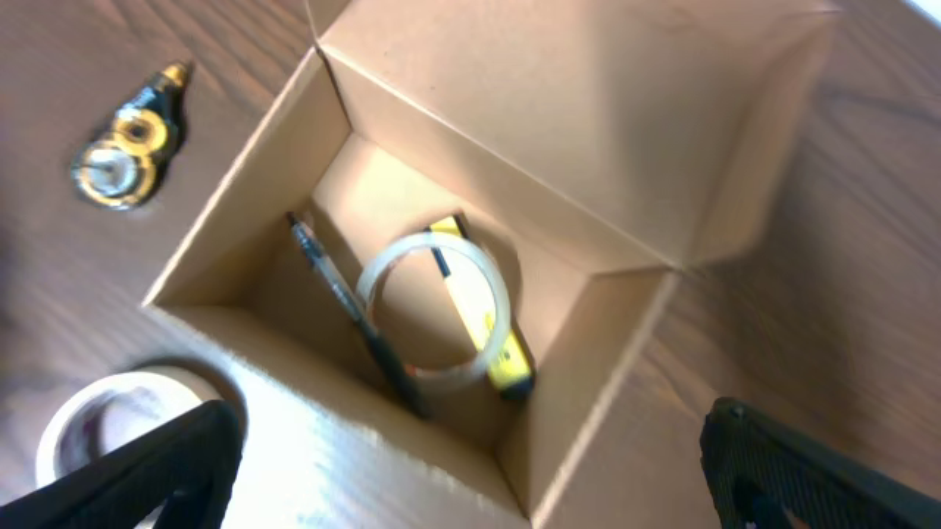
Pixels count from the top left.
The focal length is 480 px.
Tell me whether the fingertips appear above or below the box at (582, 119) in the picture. below
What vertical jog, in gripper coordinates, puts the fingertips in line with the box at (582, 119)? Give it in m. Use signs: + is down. -0.040
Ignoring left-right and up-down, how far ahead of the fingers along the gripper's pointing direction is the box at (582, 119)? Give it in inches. 6.2
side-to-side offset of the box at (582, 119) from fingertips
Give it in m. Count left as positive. -0.053
